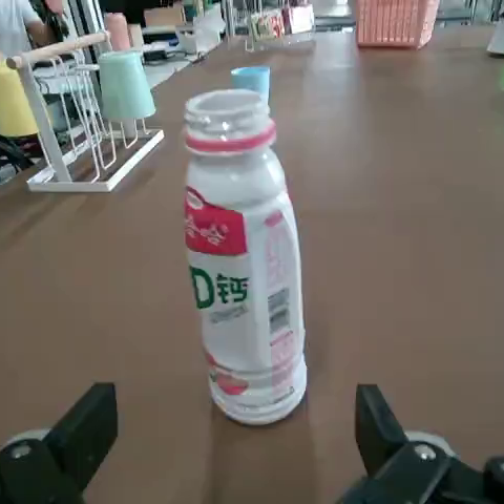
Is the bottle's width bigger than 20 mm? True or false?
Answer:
true
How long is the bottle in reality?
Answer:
196 mm
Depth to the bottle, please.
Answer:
196 mm
